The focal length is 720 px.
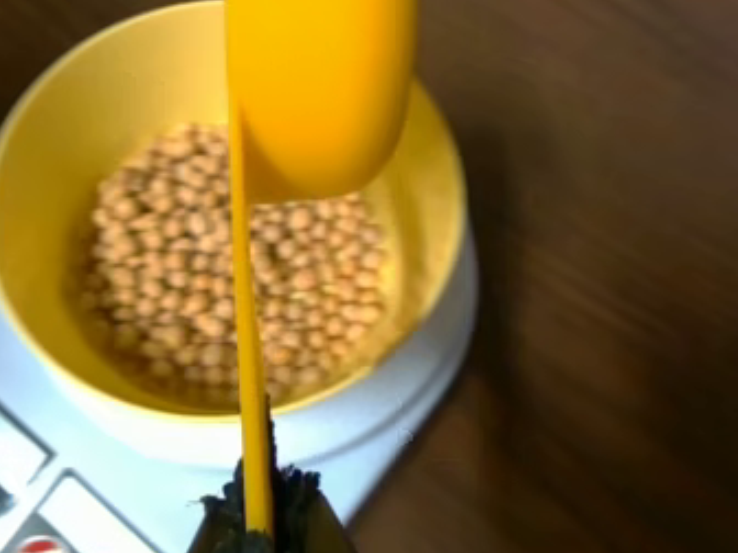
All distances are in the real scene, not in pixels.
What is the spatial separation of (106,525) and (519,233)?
17.5 cm

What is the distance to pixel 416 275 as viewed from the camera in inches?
7.58

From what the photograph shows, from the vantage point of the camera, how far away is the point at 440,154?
18.4 centimetres

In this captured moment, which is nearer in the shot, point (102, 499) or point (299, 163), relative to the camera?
point (299, 163)

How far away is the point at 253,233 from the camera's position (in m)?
0.209

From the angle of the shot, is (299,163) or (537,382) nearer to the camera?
(299,163)

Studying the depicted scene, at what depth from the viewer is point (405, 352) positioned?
0.680 ft

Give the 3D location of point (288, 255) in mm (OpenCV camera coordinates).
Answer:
(-24, -6, 207)

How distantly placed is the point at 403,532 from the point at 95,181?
0.144 meters

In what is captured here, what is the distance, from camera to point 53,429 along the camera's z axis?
0.203 metres

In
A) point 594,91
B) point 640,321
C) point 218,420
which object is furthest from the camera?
point 594,91

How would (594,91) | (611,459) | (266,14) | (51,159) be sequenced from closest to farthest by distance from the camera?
(266,14) → (51,159) → (611,459) → (594,91)

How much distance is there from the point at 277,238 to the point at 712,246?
6.49 inches

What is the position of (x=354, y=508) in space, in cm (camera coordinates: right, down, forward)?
(-0.5, 6.7, 20.8)

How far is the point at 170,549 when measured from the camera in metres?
0.194

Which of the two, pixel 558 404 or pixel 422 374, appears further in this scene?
pixel 558 404

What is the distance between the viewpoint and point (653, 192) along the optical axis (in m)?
0.287

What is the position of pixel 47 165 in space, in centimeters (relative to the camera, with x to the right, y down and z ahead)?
(-8.9, -3.1, 18.7)

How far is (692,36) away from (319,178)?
244 mm

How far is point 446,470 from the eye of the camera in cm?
23.5

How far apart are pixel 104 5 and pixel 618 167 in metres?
0.223

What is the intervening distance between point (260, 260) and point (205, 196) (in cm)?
2.5

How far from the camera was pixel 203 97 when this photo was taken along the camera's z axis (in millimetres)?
216
